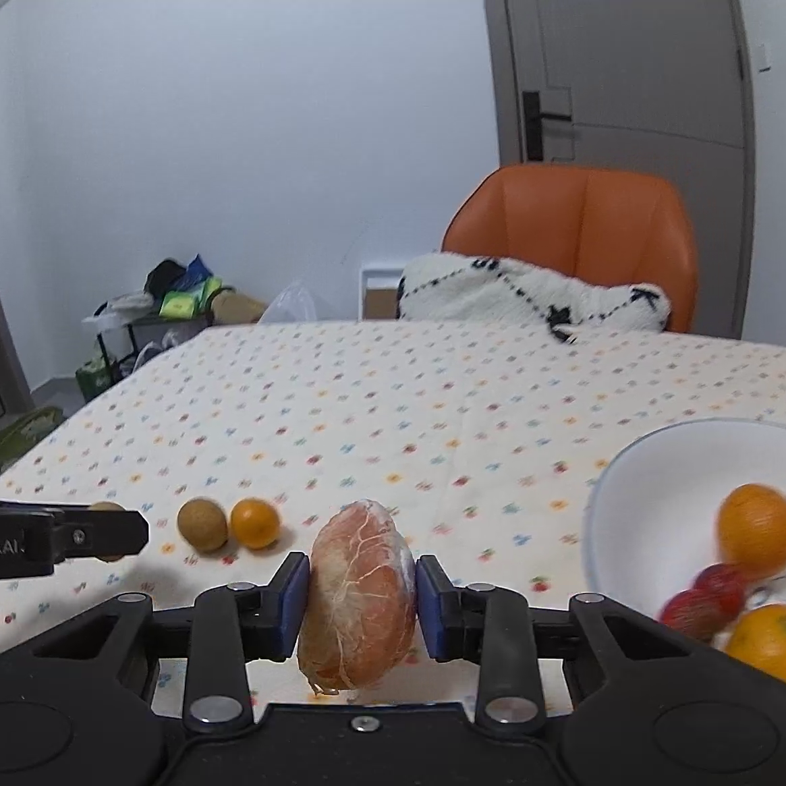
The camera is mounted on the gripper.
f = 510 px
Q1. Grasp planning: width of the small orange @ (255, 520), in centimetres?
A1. about 2.4 cm

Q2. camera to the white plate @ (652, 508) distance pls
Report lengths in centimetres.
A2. about 19.7 cm

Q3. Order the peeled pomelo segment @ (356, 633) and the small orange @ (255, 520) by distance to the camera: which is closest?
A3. the peeled pomelo segment

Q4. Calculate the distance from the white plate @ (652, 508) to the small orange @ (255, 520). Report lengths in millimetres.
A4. about 181 mm

